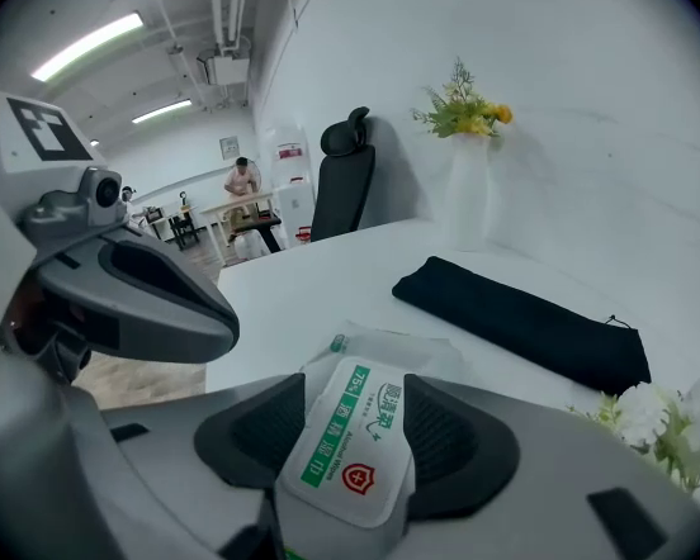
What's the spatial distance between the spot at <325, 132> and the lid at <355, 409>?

Approximately 98.6 cm.

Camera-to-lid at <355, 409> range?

Approximately 10.5 cm.

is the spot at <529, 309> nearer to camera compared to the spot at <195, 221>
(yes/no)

Yes.

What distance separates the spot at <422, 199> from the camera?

Approximately 57.6 cm.

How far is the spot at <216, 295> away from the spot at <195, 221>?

Approximately 535.4 cm.

